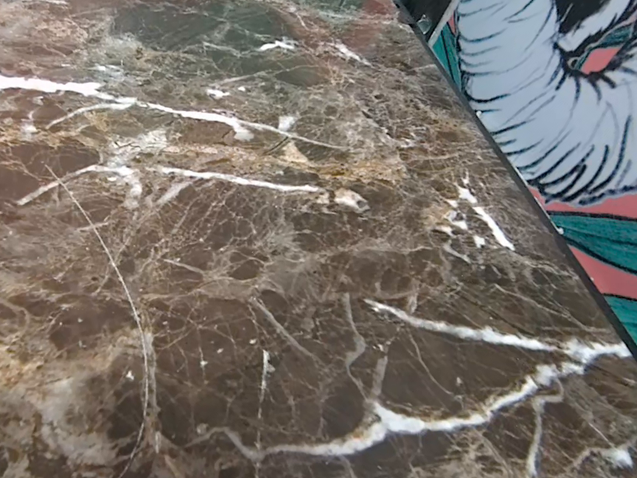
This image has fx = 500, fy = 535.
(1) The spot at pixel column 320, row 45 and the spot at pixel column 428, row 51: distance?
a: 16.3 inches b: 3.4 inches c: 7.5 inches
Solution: b: 3.4 inches
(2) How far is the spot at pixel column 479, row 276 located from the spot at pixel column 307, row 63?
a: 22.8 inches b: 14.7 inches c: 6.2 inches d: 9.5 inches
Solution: c: 6.2 inches
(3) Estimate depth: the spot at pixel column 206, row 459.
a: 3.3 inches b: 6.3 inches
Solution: b: 6.3 inches
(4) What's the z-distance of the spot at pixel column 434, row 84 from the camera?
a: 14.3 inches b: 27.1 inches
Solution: a: 14.3 inches
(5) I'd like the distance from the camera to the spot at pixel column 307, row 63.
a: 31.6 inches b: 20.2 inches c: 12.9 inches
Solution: c: 12.9 inches
